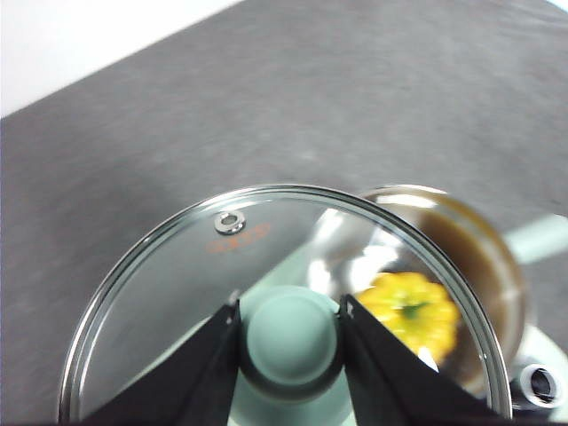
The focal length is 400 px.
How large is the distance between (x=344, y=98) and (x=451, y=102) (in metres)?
0.15

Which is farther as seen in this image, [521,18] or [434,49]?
[521,18]

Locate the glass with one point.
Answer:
[191,275]

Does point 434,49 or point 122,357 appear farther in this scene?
point 434,49

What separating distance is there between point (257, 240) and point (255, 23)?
51.8 cm

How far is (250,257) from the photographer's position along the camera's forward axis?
0.584ft

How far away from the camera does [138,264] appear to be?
16.3 cm

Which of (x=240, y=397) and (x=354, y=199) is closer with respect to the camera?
(x=240, y=397)

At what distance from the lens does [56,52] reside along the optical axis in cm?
47.0

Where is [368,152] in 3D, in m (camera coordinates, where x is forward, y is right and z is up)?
(0.505, 0.098, 0.077)

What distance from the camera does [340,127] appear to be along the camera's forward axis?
1.707 feet

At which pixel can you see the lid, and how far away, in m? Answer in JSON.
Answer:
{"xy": [178, 294], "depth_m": 0.166}

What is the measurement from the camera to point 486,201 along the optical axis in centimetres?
48.6

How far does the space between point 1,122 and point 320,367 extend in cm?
53.1

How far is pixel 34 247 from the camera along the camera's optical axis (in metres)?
0.41

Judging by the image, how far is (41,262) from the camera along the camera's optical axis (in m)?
0.40

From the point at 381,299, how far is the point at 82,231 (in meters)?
0.31

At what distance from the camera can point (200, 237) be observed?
0.568 ft

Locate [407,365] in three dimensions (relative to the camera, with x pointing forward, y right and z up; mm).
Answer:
(82, 24, -31)
